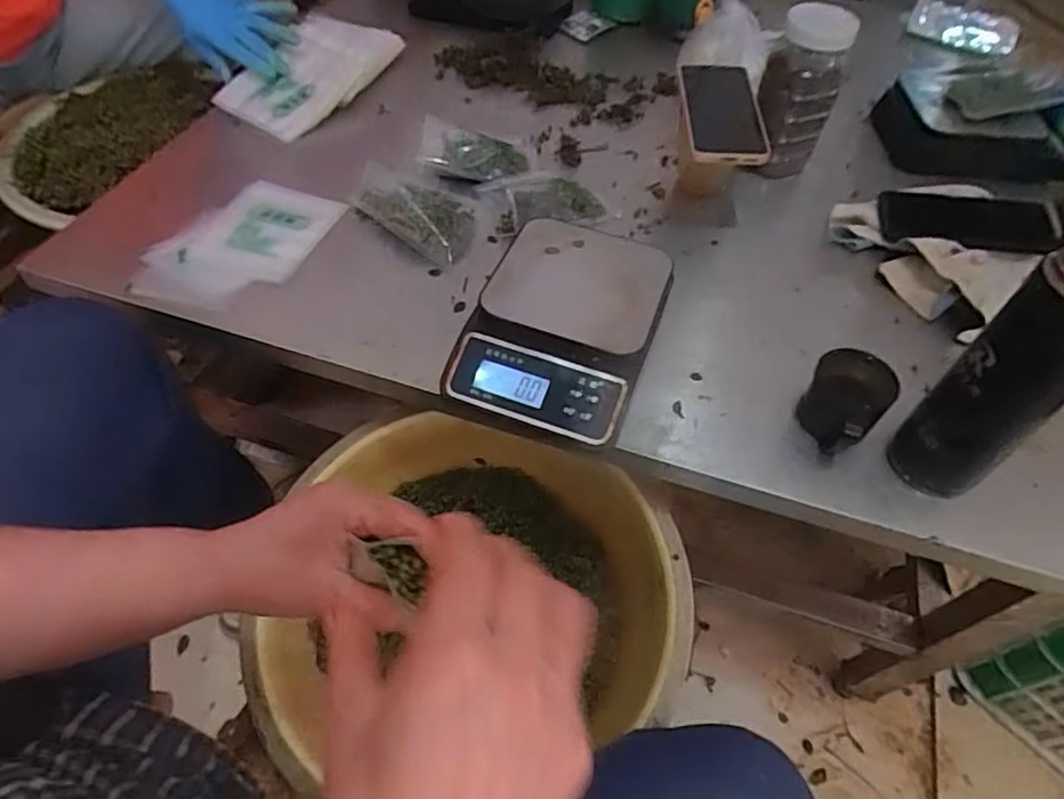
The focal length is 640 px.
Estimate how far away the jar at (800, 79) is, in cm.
71.2
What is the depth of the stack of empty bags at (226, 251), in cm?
62.9
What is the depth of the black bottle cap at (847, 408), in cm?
51.4
